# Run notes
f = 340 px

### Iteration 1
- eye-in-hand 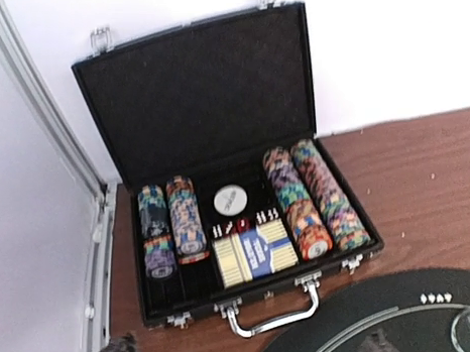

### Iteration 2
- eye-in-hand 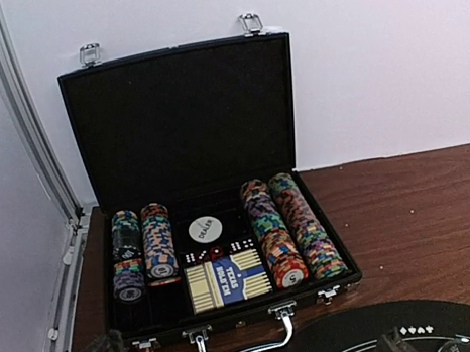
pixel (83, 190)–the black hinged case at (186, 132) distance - 9 in
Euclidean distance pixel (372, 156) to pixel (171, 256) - 15 in
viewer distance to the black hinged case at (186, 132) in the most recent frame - 18 in
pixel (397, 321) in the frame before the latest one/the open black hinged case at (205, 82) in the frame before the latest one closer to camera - pixel (397, 321) in the frame before the latest one
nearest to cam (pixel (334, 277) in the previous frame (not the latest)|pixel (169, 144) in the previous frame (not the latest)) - pixel (334, 277) in the previous frame (not the latest)
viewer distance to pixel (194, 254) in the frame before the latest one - 16 in
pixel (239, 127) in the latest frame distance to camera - 18 in
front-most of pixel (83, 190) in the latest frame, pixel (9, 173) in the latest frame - pixel (9, 173) in the latest frame
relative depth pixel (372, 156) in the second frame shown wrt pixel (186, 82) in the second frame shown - 6 in
